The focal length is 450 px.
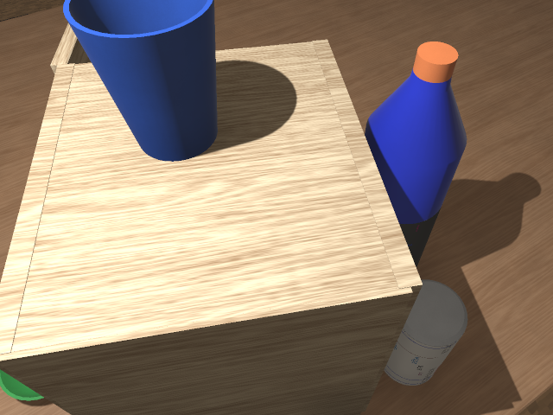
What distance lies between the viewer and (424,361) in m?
0.417

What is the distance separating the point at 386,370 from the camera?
0.479 m

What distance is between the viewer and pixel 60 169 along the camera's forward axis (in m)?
0.316

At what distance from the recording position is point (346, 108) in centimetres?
34.5

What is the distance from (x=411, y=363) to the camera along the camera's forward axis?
1.404ft

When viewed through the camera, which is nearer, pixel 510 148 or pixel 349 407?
pixel 349 407

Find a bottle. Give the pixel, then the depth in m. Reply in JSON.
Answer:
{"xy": [419, 143], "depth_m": 0.354}

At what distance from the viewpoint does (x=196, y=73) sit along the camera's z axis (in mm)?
265

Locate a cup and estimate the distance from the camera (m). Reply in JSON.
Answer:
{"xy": [155, 68], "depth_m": 0.248}

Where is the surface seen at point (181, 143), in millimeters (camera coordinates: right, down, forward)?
(-63, -43, 302)

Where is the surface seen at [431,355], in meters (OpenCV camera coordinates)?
(0.143, 0.136, 0.404)

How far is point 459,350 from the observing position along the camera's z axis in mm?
500

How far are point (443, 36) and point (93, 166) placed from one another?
31.83 inches

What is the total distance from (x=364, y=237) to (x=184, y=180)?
0.126m

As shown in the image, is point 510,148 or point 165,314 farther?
point 510,148

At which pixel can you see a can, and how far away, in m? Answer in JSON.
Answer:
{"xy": [428, 335], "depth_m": 0.388}

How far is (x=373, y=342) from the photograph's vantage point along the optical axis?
0.983 ft

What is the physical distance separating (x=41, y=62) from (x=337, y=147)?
0.772 m

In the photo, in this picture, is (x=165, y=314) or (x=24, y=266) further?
(x=24, y=266)

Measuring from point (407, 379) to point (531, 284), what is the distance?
8.60 inches
